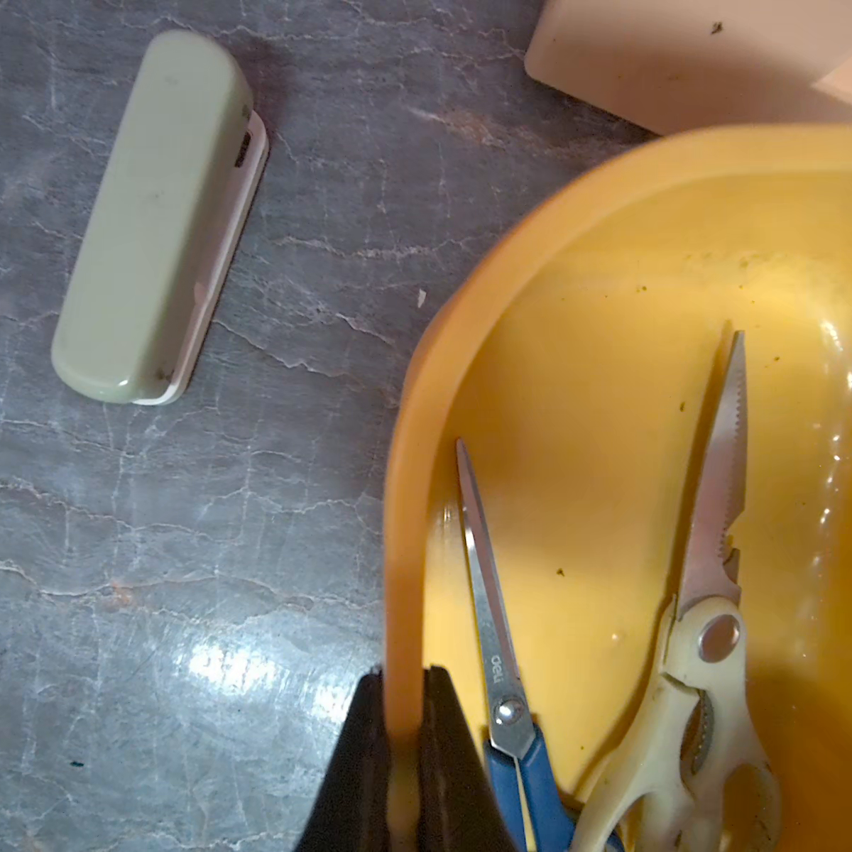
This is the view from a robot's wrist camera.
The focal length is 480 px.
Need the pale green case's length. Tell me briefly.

The real-world length of the pale green case comes to approximately 4.0 inches.

